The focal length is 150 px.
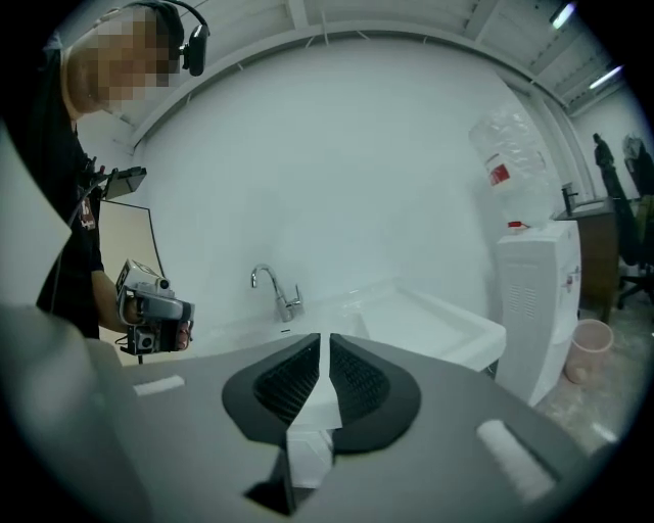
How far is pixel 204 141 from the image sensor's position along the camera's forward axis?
74.7 centimetres

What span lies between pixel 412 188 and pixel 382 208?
0.610 ft

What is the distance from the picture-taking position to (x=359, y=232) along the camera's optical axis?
66.2cm

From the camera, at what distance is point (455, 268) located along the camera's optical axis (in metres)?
0.616

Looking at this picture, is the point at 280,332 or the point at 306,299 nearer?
the point at 280,332

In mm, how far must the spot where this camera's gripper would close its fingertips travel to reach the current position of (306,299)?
605

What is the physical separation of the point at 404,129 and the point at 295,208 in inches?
28.32

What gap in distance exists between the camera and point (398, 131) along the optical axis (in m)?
0.624

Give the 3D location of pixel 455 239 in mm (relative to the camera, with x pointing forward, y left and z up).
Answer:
(612, -636, 93)

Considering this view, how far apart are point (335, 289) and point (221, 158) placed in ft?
3.253

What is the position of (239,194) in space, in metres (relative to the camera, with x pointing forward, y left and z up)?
(0.719, 0.436, 0.335)

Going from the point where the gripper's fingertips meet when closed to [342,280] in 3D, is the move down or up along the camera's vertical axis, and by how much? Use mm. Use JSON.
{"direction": "down", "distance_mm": 43}

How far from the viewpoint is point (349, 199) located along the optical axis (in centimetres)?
66.2

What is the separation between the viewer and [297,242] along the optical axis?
69.1 cm

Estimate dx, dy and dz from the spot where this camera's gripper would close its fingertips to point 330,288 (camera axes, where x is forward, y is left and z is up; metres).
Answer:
(0.573, -0.039, -0.080)

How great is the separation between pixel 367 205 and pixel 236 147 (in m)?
0.816

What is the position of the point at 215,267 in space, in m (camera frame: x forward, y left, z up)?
(0.742, 0.587, -0.046)

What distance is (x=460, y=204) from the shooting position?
0.602 meters

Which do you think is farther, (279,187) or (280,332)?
(279,187)

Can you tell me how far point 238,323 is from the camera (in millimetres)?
726

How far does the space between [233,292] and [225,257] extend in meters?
0.187

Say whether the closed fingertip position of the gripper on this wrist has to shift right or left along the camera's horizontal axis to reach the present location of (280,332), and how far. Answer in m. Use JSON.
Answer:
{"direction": "left", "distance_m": 0.166}

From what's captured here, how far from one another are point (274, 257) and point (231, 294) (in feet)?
1.049

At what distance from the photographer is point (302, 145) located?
0.678 m

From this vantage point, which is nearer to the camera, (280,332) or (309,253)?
(280,332)
